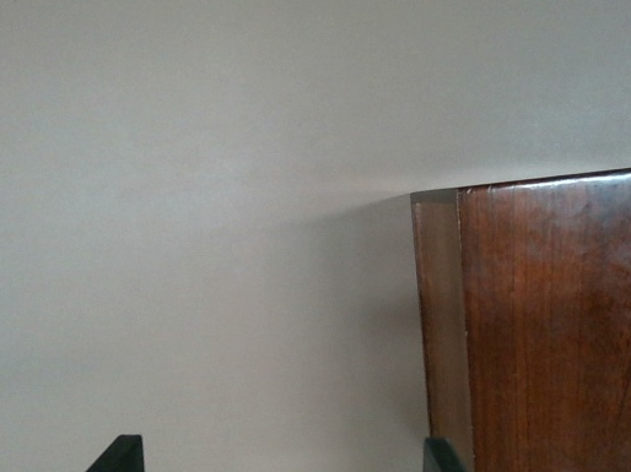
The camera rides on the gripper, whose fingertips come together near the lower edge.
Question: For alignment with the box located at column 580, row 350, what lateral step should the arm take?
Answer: 22.0 cm right

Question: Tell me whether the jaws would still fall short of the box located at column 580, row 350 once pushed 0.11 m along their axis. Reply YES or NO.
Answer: YES

